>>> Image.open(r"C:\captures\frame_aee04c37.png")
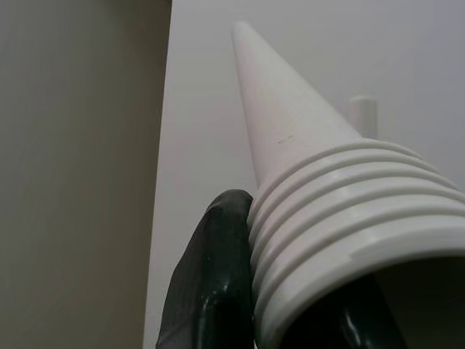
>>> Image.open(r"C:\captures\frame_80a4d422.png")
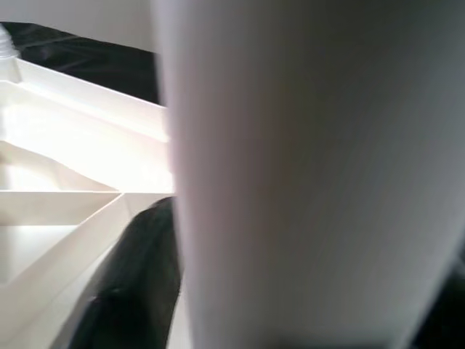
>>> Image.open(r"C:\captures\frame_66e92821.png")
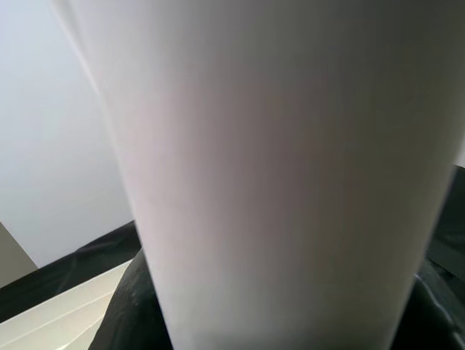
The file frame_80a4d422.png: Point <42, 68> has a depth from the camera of 30 centimeters.
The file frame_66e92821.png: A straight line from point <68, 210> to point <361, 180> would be 58 centimeters long.
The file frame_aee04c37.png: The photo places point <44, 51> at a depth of 80 centimeters.
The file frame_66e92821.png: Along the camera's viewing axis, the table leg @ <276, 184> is 4 centimeters out.
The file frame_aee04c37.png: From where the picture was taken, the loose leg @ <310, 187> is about 6 centimeters away.
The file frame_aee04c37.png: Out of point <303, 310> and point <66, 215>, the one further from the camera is point <66, 215>.
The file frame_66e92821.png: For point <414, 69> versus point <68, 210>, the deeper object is point <68, 210>.
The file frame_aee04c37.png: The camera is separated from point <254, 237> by 7 centimeters.
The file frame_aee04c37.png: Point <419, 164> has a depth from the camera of 7 centimeters.
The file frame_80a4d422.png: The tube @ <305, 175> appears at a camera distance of 6 centimeters.
